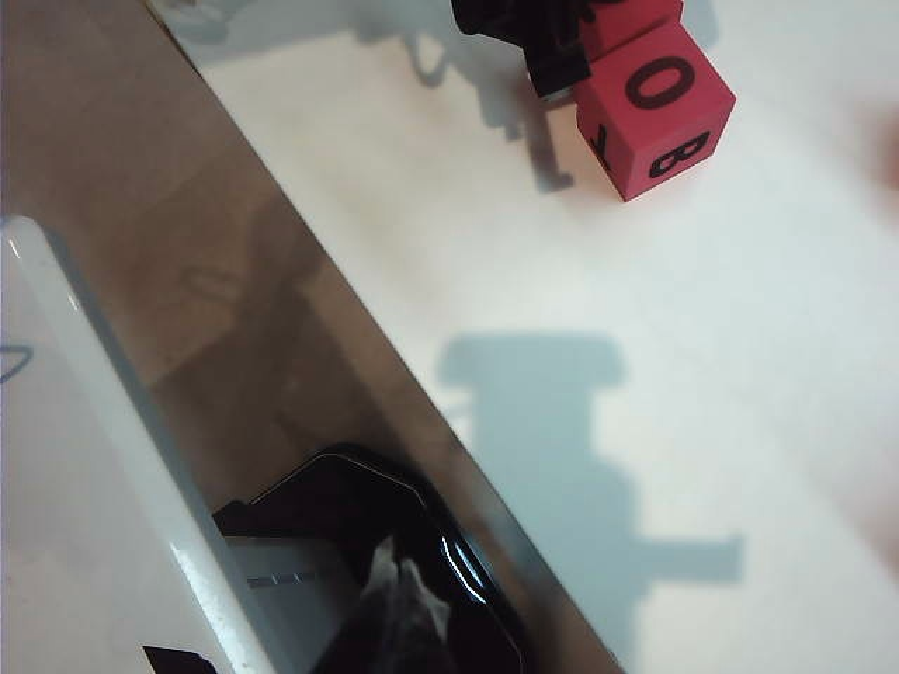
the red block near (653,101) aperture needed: 66 millimetres
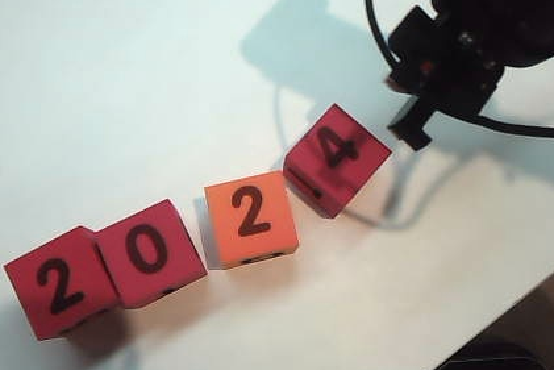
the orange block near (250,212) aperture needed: 49 millimetres
